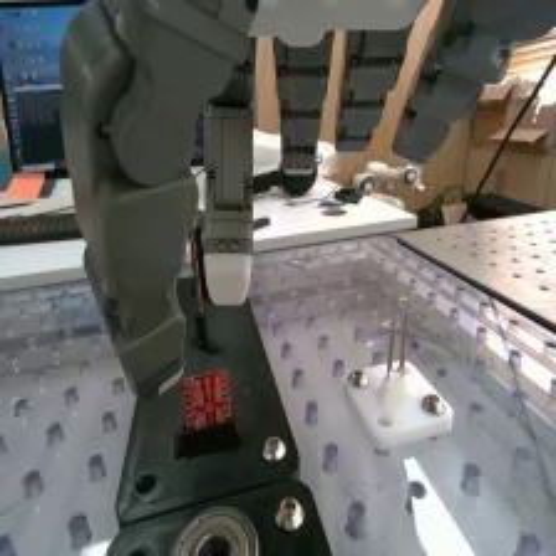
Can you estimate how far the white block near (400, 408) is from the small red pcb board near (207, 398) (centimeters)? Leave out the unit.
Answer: 8.4
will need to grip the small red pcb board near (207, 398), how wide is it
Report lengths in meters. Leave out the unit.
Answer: 0.018
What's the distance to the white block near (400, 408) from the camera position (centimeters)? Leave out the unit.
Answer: 15.1
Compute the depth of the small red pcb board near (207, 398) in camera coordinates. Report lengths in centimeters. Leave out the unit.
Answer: 13.9
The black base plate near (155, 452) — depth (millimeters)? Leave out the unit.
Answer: 136
